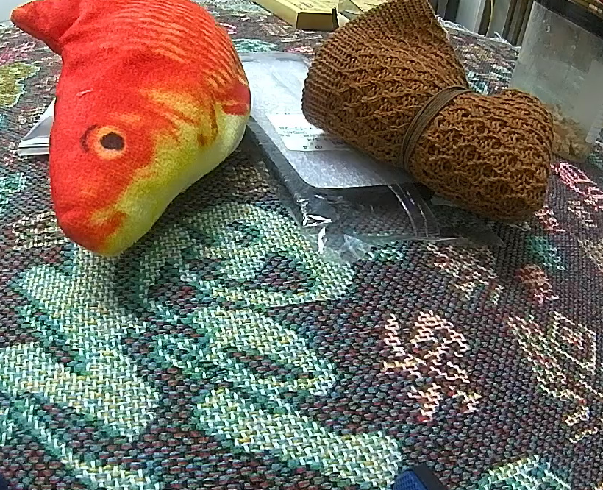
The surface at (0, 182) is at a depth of 0.177 meters.
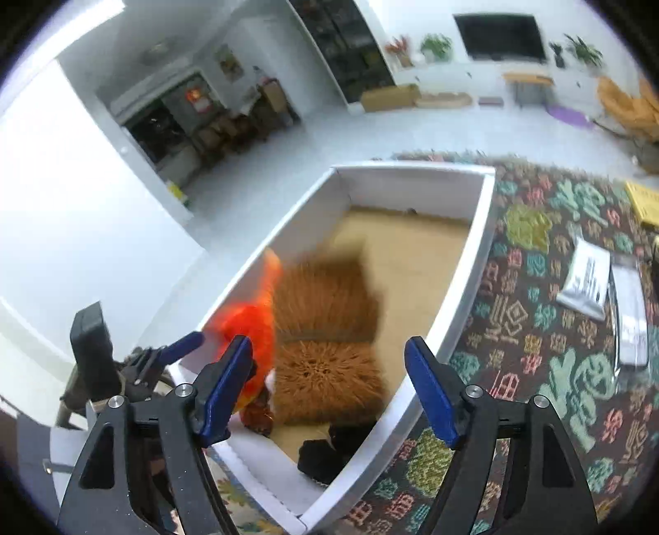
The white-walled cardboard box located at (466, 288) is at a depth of 0.209 meters.
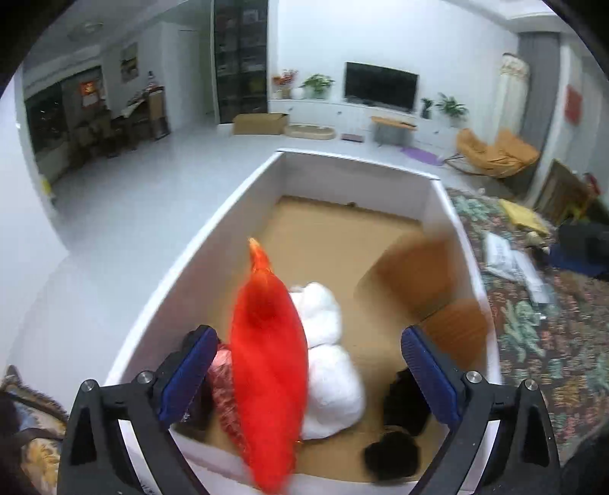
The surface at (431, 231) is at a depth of 0.367 meters.
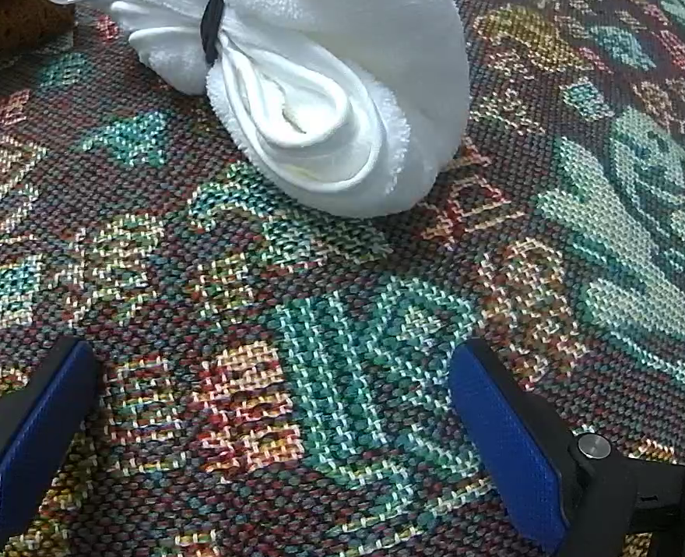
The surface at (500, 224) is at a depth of 0.145 meters.
